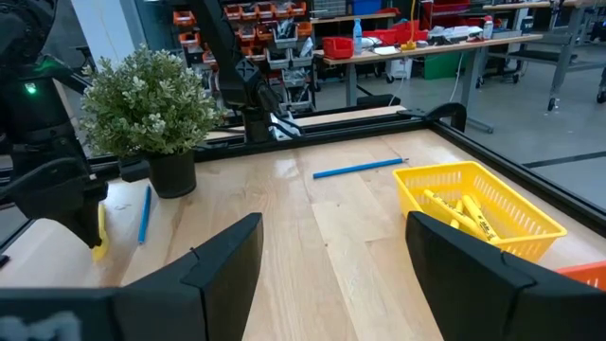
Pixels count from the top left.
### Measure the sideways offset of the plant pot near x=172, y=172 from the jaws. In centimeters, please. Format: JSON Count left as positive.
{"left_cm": 21.3}

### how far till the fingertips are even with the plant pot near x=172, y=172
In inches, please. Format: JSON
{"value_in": 13.3}

